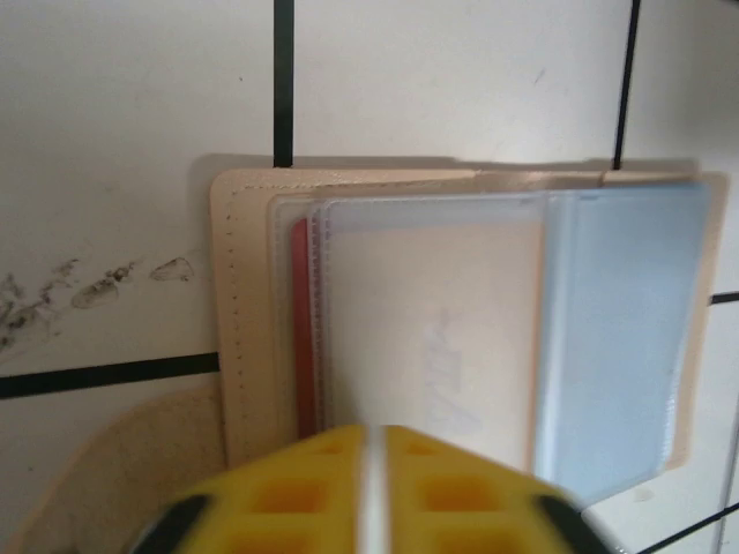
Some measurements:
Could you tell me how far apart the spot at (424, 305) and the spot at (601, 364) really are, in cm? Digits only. 6.5
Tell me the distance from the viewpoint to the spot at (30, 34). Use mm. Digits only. 68
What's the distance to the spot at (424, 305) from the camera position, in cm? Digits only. 10.3
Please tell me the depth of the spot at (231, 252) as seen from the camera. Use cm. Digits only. 8.5
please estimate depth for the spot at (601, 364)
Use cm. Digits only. 13.2
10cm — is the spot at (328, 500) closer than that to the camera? yes
